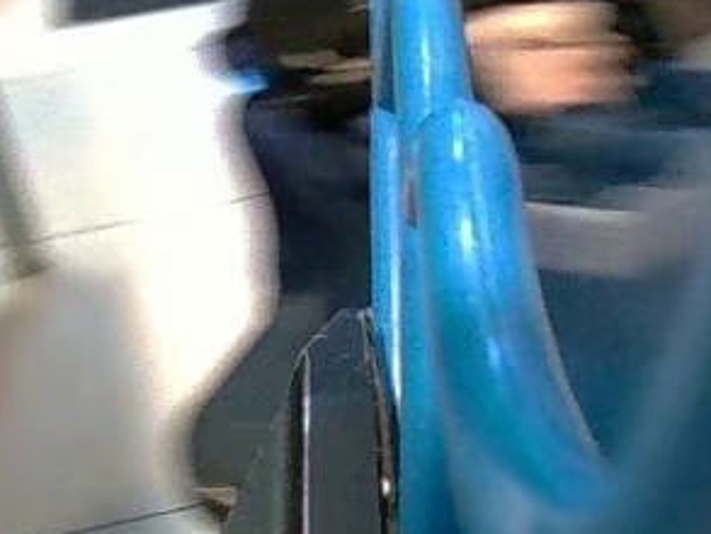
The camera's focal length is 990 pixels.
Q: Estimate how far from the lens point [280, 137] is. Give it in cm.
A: 39.4 cm
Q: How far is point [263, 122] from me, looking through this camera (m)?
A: 0.405 m
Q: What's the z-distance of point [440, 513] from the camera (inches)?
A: 2.8 in
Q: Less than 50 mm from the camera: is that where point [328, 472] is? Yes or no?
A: no
